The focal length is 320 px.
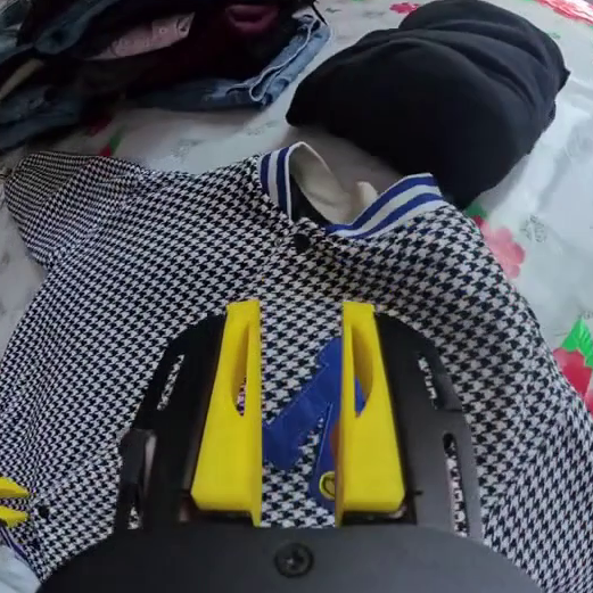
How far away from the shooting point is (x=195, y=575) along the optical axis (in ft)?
0.127

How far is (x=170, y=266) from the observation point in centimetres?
33.6

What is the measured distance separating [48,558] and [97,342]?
30.6 centimetres

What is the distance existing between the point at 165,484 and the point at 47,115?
841 millimetres

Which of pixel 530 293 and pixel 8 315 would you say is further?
pixel 8 315

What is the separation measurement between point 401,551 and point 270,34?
2.033 ft

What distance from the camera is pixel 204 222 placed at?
1.129ft

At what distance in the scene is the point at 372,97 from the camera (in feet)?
1.007

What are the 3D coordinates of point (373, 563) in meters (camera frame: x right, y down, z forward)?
(0.014, 0.045, 0.041)

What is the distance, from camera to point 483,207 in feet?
1.040

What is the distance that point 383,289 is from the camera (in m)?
0.277

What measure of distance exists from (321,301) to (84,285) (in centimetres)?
30.4

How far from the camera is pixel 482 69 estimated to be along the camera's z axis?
256 millimetres

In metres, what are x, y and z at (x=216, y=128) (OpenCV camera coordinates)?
(-0.124, -0.271, 0.463)

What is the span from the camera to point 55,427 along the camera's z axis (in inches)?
11.87

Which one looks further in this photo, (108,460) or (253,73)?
(253,73)

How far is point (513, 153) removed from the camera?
0.281 meters

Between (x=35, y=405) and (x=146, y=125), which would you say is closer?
(x=35, y=405)

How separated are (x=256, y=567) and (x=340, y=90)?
406 mm

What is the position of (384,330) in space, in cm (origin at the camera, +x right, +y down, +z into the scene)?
(2.9, 1.1, 10.1)

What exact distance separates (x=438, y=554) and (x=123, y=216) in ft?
1.477
